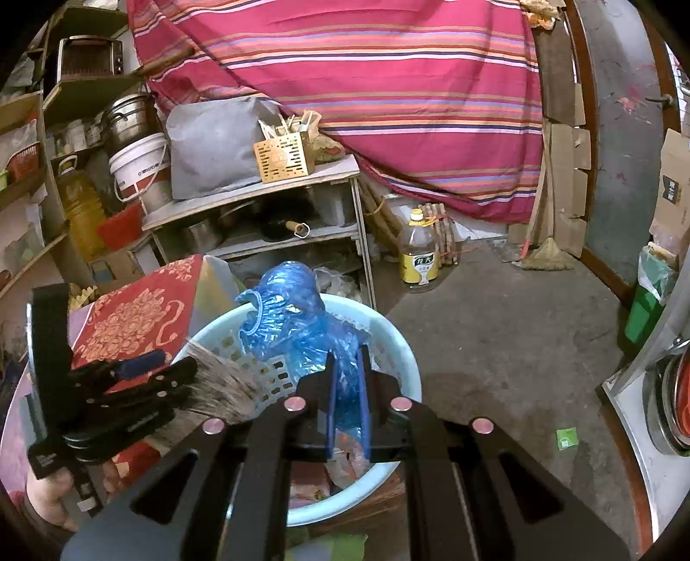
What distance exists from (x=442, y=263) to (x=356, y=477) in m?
1.079

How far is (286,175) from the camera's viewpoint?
705 mm

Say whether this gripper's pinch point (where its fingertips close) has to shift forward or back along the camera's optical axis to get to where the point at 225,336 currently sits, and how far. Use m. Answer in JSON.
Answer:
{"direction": "forward", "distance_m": 0.160}

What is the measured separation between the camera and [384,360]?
25.9 centimetres

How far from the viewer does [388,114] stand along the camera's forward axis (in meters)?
0.873

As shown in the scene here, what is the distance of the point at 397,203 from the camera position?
116.4 centimetres

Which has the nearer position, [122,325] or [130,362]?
[130,362]

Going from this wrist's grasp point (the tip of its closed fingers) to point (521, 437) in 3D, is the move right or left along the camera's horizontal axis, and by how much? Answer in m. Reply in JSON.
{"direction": "right", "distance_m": 0.469}

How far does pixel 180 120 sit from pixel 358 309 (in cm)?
93.6

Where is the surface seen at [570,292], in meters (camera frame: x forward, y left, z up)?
(0.879, -1.010, -0.042)

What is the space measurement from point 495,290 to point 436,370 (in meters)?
0.495

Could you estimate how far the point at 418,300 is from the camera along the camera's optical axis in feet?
3.395

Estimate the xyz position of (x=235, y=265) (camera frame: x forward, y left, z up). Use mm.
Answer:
(1026, 455, 73)

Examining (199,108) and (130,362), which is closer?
(130,362)

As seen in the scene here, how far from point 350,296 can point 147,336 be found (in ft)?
2.542

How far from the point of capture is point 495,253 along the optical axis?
123.1 centimetres

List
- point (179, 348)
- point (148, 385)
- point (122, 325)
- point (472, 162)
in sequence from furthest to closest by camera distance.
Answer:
point (472, 162), point (122, 325), point (179, 348), point (148, 385)

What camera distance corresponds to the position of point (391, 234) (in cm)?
108.2

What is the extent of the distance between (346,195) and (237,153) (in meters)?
0.370

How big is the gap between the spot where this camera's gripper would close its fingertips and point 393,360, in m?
0.121

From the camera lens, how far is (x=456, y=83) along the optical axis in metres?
0.786

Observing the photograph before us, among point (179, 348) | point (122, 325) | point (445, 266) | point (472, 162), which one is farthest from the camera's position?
point (445, 266)

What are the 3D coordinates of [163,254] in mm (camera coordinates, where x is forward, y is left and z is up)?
(804, 670, 106)

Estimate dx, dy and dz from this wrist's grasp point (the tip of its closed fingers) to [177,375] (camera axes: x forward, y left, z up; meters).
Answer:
(0.039, 0.133, -0.036)

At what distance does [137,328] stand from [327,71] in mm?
1013

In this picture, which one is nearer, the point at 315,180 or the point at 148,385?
the point at 148,385

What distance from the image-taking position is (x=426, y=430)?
67mm
